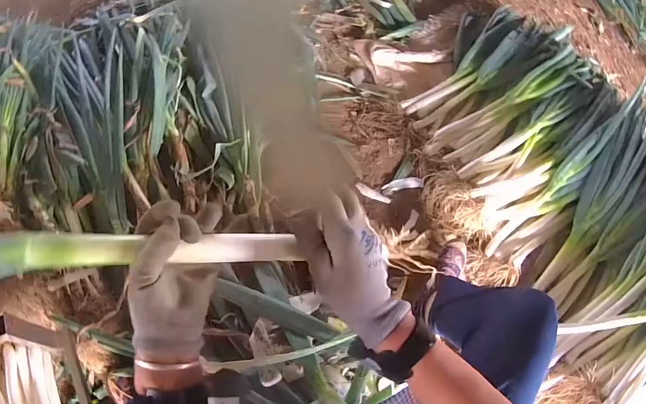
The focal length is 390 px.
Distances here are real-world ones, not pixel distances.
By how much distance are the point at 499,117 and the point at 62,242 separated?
43.58 inches

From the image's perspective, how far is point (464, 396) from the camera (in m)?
0.303

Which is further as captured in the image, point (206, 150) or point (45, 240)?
point (206, 150)

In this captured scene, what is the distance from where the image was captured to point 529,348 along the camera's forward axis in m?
0.454

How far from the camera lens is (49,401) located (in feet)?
1.601

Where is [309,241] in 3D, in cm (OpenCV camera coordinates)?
(-1.2, 3.6, 35.0)

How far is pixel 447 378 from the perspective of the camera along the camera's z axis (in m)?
0.311

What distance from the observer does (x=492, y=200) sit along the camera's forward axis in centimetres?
97.3

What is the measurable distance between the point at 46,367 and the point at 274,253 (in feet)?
1.782

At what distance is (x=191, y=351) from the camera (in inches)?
12.10

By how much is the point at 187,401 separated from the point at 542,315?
47.1 centimetres

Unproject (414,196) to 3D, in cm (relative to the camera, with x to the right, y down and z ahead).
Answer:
(24.5, -1.7, 101.6)

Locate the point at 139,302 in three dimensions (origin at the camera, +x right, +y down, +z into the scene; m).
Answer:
(-0.150, 0.081, 0.283)

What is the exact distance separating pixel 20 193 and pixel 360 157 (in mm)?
905

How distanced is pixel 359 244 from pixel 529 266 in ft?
2.654

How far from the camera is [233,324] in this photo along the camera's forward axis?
72.0 centimetres

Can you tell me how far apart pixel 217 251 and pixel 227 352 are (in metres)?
0.421

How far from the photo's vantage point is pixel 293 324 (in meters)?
0.685

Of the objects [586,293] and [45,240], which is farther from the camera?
[586,293]

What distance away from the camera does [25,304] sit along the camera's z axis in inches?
26.08
